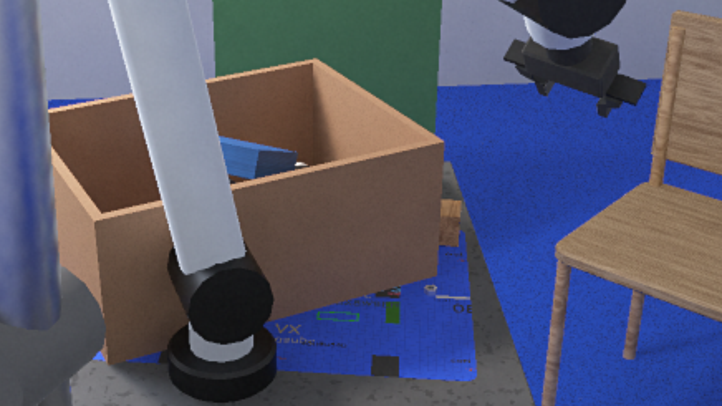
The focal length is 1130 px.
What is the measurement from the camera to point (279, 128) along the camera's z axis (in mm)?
1485

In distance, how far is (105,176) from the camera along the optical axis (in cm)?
138.4

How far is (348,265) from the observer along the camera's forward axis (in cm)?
125.8

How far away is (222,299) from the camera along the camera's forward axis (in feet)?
3.464

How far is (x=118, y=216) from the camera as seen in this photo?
42.73 inches

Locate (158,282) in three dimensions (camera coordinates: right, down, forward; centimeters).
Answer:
(-20.6, 8.1, 114.0)

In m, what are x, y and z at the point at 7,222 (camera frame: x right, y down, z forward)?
(-0.252, 0.014, 0.785)

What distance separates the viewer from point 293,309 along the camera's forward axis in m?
1.245

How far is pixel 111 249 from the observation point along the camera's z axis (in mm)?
1097

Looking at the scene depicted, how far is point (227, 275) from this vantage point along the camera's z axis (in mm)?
1047

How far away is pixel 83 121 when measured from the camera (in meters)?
1.339

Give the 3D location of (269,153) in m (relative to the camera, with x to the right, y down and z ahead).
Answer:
(-0.103, -0.056, 1.270)
